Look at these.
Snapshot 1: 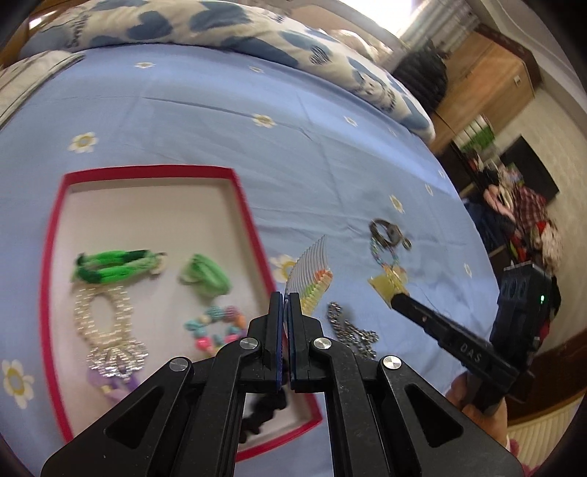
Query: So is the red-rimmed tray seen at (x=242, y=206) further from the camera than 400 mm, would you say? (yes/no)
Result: no
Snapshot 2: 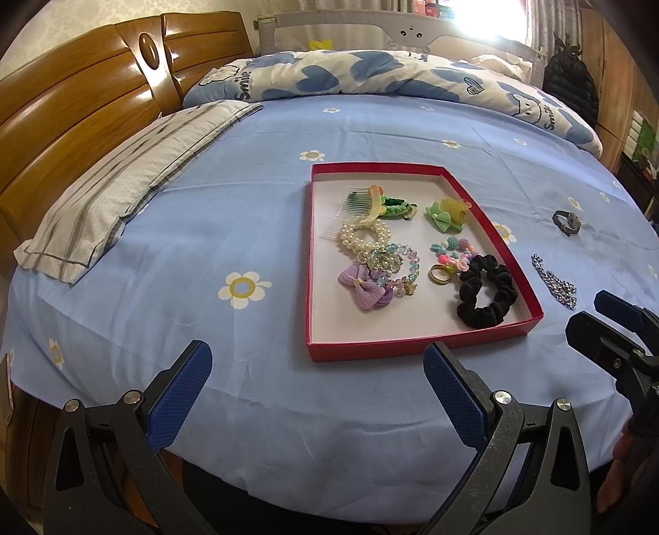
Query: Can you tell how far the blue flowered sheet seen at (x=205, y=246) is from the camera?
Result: 284 mm
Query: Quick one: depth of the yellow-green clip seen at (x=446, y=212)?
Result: 276 mm
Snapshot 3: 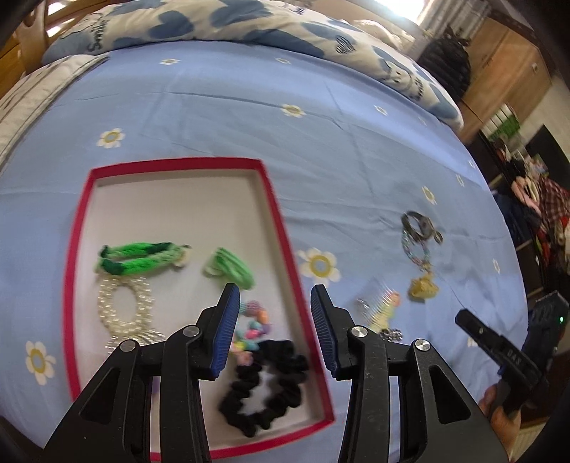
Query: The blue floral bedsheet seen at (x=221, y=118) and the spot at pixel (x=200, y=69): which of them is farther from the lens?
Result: the spot at pixel (x=200, y=69)
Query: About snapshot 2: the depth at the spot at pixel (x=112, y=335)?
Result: 203 mm
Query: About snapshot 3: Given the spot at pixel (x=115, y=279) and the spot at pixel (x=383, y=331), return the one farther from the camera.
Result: the spot at pixel (x=383, y=331)
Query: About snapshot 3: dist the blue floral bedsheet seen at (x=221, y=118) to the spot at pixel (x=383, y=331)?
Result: 373 mm
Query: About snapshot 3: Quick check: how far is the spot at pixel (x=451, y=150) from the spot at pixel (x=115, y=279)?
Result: 1043 mm
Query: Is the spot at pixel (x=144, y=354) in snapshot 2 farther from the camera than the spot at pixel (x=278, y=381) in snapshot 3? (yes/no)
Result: yes
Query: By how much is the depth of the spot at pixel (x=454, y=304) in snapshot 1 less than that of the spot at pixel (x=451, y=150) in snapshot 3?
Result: 248 mm
